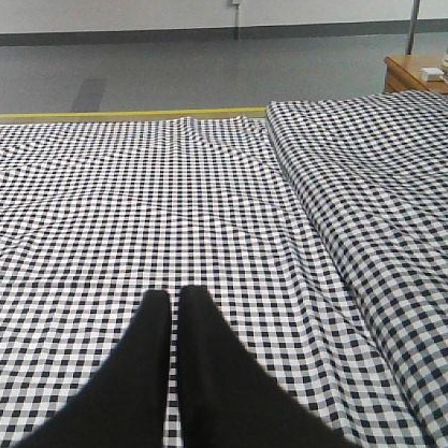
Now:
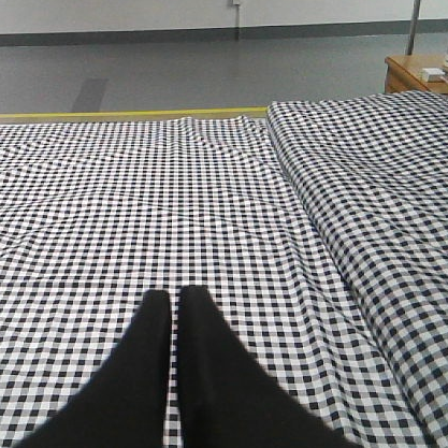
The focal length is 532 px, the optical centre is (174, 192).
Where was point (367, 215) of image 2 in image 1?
[367, 215]
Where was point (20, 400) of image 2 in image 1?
[19, 400]
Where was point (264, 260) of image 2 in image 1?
[264, 260]
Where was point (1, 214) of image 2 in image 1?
[0, 214]
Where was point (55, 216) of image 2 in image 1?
[54, 216]
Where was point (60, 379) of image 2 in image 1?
[59, 380]
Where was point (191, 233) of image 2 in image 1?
[190, 233]
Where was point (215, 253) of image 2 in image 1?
[214, 253]
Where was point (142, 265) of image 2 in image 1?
[141, 265]
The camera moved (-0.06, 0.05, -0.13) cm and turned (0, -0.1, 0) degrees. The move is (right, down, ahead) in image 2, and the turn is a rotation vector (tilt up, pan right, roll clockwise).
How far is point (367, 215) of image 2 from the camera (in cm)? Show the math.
Same point in image 1: (367, 215)
Lens distortion: small
Corrected for the turn = (367, 215) rotated by (0, 0.1, 0) degrees = (368, 215)
Parallax in x = 368 - 367 = 1 px, too small to triangulate
Depth by eye: about 88.6 cm
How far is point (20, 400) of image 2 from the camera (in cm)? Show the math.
Same point in image 1: (19, 400)
Lens distortion: small
Corrected for the turn = (19, 400) rotated by (0, 0.1, 0) degrees = (20, 400)
Parallax in x = 20 - 20 = 0 px, too small to triangulate
Depth by eye: about 66.1 cm
